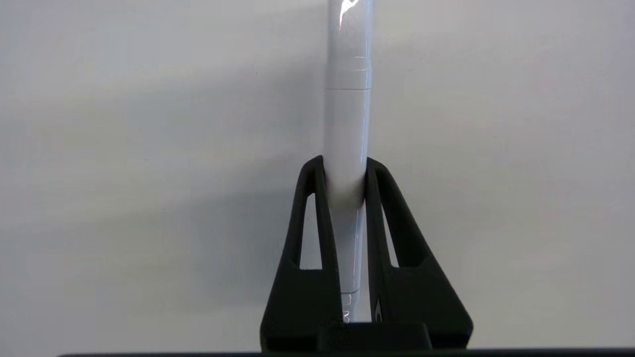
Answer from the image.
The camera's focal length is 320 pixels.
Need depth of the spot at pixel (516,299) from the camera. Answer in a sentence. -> The image puts the spot at pixel (516,299) at a depth of 17.6 cm.
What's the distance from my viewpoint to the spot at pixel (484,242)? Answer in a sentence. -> The spot at pixel (484,242) has a depth from the camera of 16.6 cm.
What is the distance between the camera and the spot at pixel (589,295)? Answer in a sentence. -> The spot at pixel (589,295) lies at roughly 17.6 cm from the camera.
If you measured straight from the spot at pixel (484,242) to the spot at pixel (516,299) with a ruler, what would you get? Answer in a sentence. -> The actual distance between the spot at pixel (484,242) and the spot at pixel (516,299) is close to 4.2 cm.
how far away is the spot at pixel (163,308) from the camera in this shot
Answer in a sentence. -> Along the camera's viewing axis, the spot at pixel (163,308) is 17.4 cm out.
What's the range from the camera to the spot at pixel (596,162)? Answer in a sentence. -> The distance between the lens and the spot at pixel (596,162) is 15.5 cm.
